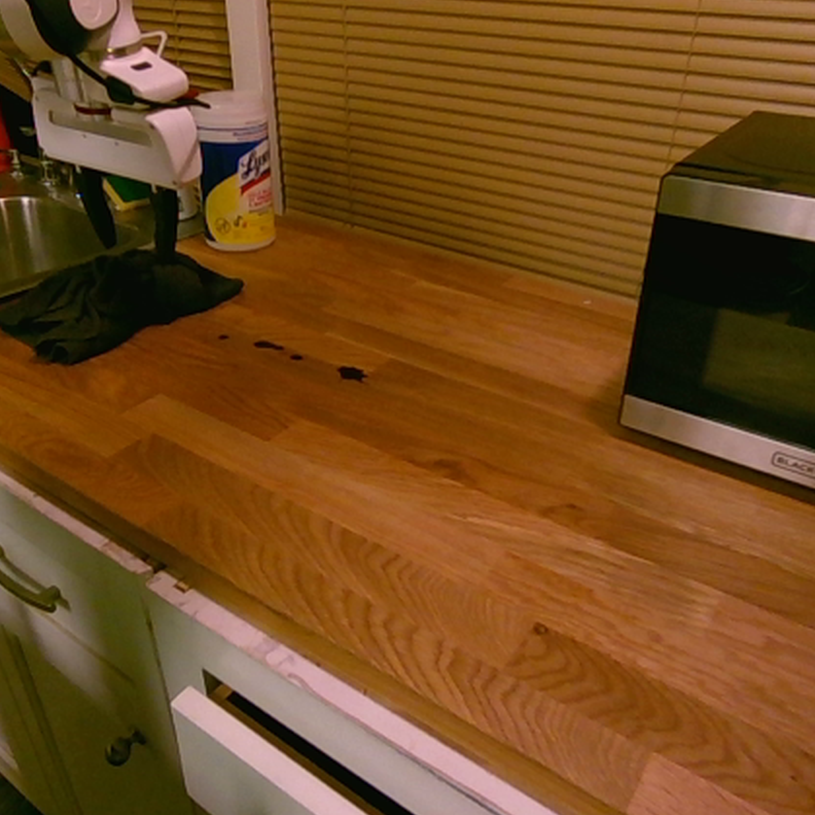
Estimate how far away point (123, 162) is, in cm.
77.1
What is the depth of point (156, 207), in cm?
79.2
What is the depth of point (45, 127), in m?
0.805
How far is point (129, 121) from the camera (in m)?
0.736
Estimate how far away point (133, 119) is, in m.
0.725
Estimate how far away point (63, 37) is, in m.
0.615
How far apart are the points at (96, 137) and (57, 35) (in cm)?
16.7
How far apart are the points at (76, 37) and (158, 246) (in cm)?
23.8
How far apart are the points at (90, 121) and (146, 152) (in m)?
0.077
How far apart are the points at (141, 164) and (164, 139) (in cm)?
5.4
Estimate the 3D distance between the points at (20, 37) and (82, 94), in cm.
10.8
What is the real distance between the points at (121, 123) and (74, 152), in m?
0.086
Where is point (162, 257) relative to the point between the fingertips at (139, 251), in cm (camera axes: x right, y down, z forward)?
3.6, 1.2, -3.2
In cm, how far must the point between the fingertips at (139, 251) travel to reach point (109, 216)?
5.1
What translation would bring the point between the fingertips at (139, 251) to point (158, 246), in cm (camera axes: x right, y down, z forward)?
3.3, 0.1, -3.9
